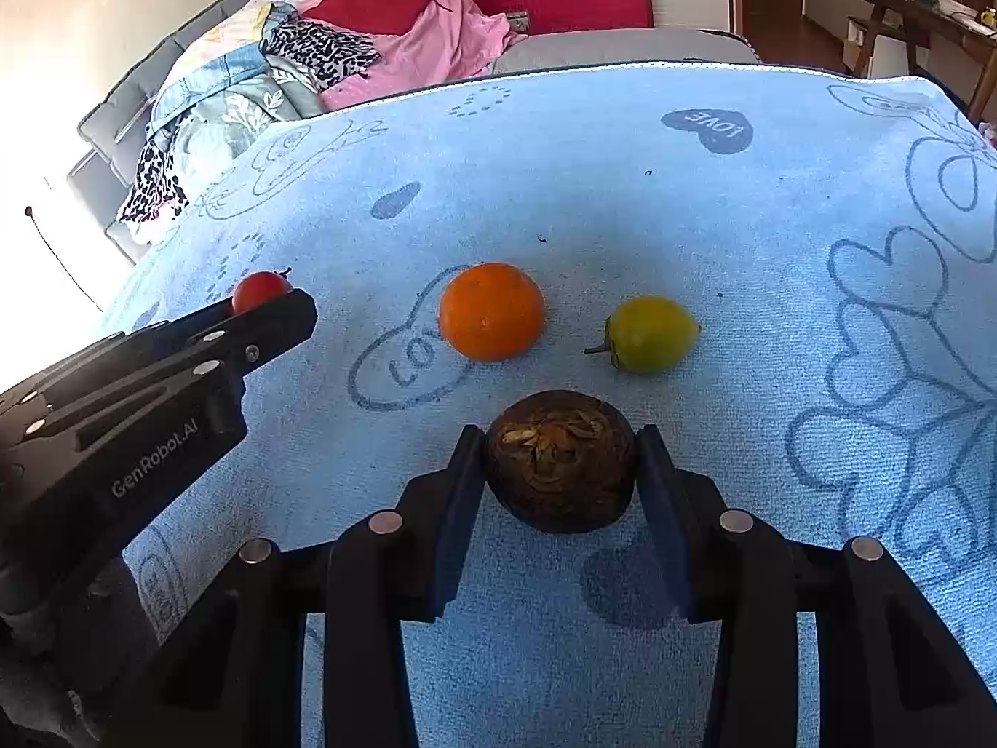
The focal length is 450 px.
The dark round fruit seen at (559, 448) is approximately 36 millimeters in width.
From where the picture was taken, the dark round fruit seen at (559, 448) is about 104 millimeters away.
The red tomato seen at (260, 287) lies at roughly 135 millimeters from the camera.
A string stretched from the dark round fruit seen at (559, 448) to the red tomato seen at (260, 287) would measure 119 millimeters.
